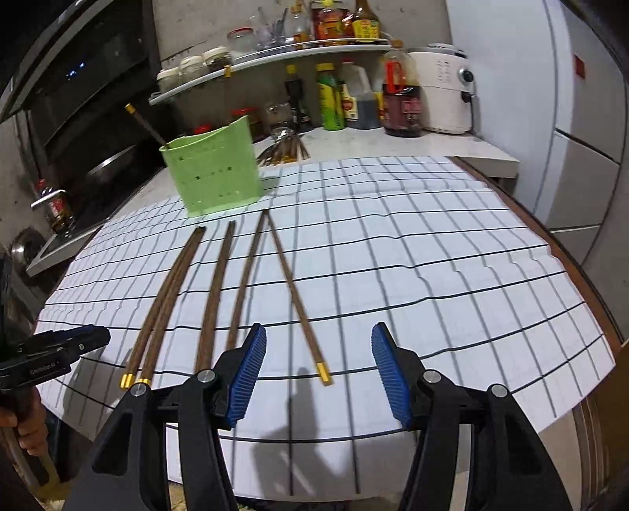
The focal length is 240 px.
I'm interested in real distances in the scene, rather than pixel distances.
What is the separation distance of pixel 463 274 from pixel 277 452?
0.214 m

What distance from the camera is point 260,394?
153 millimetres

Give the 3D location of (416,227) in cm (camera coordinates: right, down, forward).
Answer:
(11.5, -4.9, 26.4)

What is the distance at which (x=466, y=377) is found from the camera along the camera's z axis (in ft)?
0.443

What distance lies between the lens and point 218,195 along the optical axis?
35.2cm

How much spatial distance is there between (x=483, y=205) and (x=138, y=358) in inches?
18.49

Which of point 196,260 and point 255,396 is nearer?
point 255,396

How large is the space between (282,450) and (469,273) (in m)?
0.215

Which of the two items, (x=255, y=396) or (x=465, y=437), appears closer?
(x=465, y=437)

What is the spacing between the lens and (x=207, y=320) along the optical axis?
0.667 feet

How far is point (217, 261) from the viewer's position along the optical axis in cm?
27.0

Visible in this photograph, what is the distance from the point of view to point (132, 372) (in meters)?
0.164

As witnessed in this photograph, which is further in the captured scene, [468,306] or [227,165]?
[227,165]

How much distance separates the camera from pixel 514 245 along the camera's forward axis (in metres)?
0.216

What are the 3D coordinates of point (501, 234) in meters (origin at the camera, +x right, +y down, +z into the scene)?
(0.228, -0.043, 0.235)

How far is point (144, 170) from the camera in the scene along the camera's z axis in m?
0.709

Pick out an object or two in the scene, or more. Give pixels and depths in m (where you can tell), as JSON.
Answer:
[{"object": "white air fryer", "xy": [443, 90], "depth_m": 0.489}, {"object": "green perforated utensil holder", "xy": [214, 169], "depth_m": 0.321}, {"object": "stove", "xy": [79, 189]}, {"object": "white grid mat", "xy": [432, 256], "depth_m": 0.226}]

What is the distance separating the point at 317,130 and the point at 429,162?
18.29 inches
